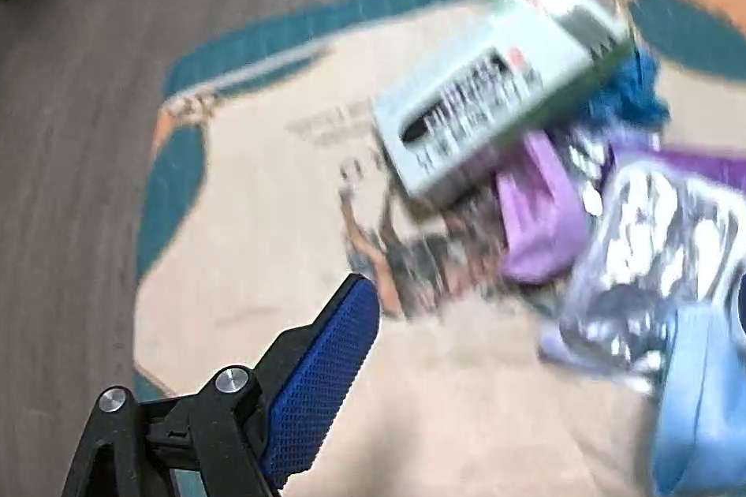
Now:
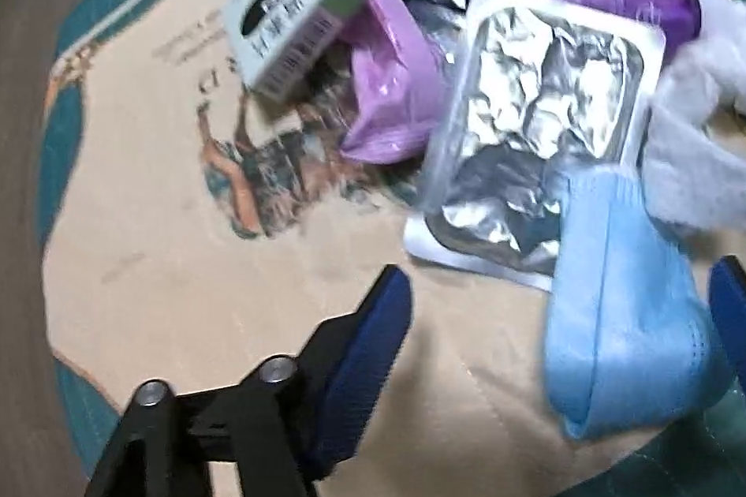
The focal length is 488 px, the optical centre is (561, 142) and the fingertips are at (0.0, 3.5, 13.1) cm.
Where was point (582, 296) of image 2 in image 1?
[686, 395]
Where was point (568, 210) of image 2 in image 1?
[676, 334]
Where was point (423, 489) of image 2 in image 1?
out of view
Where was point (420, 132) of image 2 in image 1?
[561, 260]
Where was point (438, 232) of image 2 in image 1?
[569, 340]
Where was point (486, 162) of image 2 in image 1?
[617, 295]
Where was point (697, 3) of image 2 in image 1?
out of view
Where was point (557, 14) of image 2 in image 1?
[680, 182]
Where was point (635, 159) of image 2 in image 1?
[725, 302]
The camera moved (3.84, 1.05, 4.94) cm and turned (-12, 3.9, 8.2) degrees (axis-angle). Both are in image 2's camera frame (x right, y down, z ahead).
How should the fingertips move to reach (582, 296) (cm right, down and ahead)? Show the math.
Same point in image 1: (686, 395)
Lens distortion: too large to triangulate
Estimated depth: about 11.9 cm
Right of the camera = (x - centre x) * depth / focal length = (582 - 561) * 11.9 / 488 = 0.5 cm
Down from the camera = (y - centre y) * depth / focal length = (296 - 142) * 11.9 / 488 = 3.8 cm
From the fingertips = (right, down, depth) - fingertips = (0.5, 3.8, 11.9) - (0.0, 3.5, 13.1) = (0.5, 0.3, -1.2) cm
Is that point where the fingertips would close? yes
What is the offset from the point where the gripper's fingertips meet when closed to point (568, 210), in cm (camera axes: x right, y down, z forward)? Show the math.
Same point in image 1: (676, 334)
Lens distortion: too large to triangulate
Estimated depth: about 14.3 cm
Right of the camera = (x - centre x) * depth / focal length = (568 - 561) * 14.3 / 488 = 0.2 cm
Down from the camera = (y - centre y) * depth / focal length = (210 - 142) * 14.3 / 488 = 2.0 cm
From the fingertips = (right, down, depth) - fingertips = (0.2, 2.0, 14.3) - (0.0, 3.5, 13.1) = (0.2, -1.5, 1.2) cm
Is that point where the fingertips would close? no
